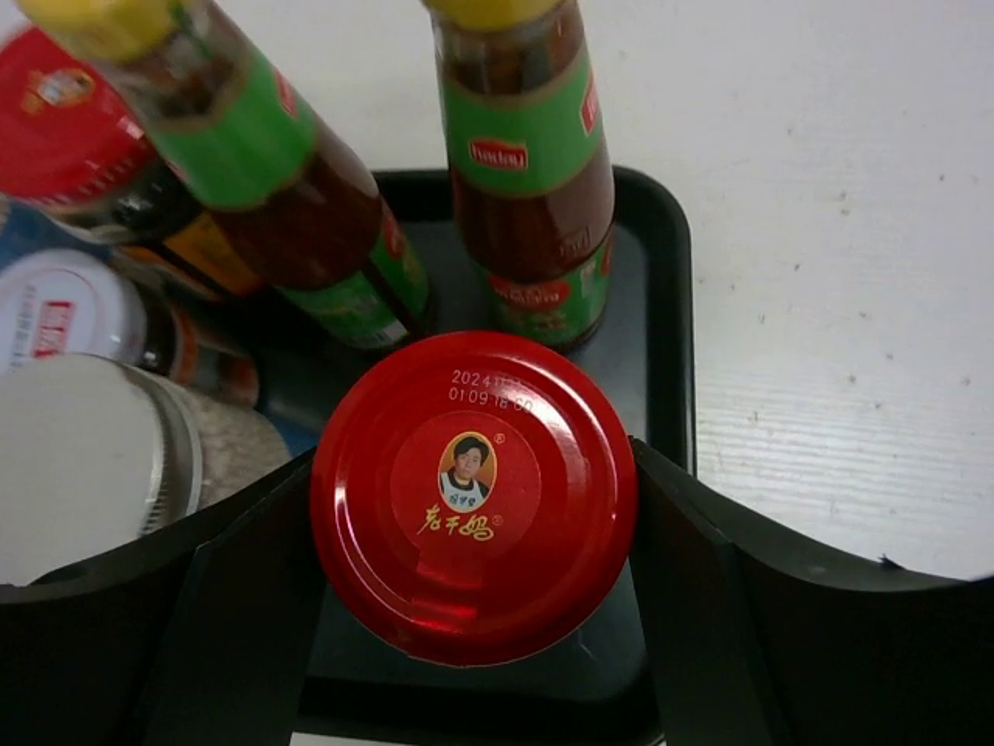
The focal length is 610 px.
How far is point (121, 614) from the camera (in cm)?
6.4
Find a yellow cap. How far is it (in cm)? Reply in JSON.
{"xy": [95, 30], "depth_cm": 11.4}
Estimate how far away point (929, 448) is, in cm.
24.8
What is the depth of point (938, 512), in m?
0.242
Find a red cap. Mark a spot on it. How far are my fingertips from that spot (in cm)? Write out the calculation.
Where the fingertips would meet: at (479, 457), depth ≈ 14.9 cm
Red cap: at (474, 501), depth ≈ 10.8 cm
Forward = object depth - fingertip depth = 10.8 - 14.9 = -4.1 cm
Right of the fingertips ≈ 0.1 cm
Down from the fingertips ≈ 0.2 cm
Straight-line distance = sqrt(forward^2 + right^2 + down^2) = sqrt((-4.1)^2 + 0.1^2 + 0.2^2) = 4.1 cm
